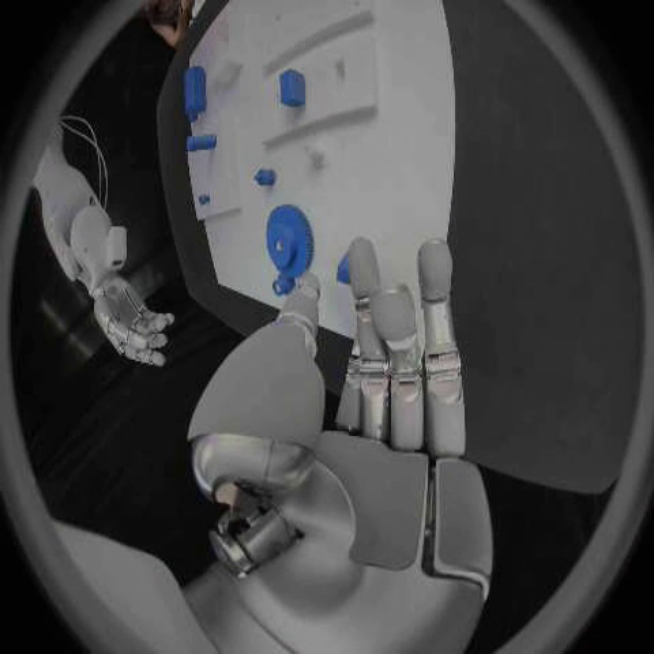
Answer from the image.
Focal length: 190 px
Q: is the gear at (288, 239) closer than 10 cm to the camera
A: No.
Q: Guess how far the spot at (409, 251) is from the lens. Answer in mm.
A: Roughly 128 mm.
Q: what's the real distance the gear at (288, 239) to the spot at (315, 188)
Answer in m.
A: Roughly 0.045 m.
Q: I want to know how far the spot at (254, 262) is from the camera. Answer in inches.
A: Roughly 9.5 in.
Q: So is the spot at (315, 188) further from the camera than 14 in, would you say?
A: No.
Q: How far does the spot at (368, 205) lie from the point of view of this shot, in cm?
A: Roughly 13.0 cm.
